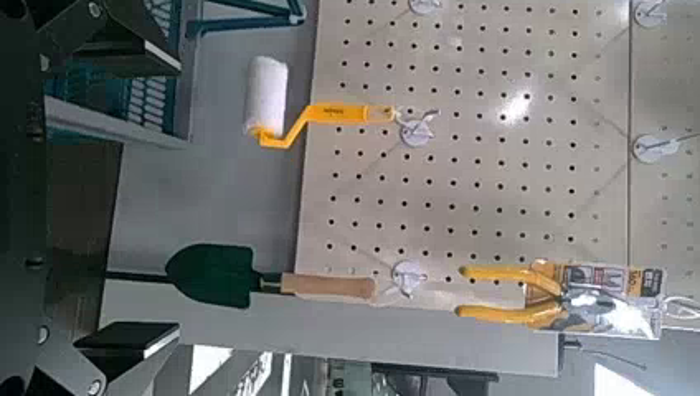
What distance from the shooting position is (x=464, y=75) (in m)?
0.450

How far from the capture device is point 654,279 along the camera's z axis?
1.127 feet

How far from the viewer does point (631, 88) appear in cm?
44.2

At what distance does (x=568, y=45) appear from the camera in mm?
449

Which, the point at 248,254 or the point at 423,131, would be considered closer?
the point at 248,254

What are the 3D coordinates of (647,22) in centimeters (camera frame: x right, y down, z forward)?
(37.4, -22.6, 44.8)

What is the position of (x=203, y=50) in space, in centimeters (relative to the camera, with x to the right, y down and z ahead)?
(-20.8, -21.2, 50.0)

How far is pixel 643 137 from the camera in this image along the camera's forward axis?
435 mm

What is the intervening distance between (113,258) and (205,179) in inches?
6.39

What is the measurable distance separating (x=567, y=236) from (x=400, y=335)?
0.236m

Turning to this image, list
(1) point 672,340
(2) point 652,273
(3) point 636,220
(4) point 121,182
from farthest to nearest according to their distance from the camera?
(1) point 672,340 → (4) point 121,182 → (3) point 636,220 → (2) point 652,273

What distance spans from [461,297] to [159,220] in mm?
400

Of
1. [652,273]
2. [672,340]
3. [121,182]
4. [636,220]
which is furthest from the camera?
[672,340]

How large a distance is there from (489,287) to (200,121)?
432 mm

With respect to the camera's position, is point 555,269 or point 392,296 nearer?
point 555,269

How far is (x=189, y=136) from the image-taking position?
368mm

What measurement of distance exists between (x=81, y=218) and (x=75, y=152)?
82 millimetres

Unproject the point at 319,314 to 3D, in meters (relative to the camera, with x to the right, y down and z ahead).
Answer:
(-0.041, 0.145, 0.452)

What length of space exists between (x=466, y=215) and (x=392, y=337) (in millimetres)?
179

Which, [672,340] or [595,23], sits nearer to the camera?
[595,23]

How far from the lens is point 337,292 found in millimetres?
342

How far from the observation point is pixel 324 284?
0.340 metres

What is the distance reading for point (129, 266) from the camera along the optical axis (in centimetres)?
47.0
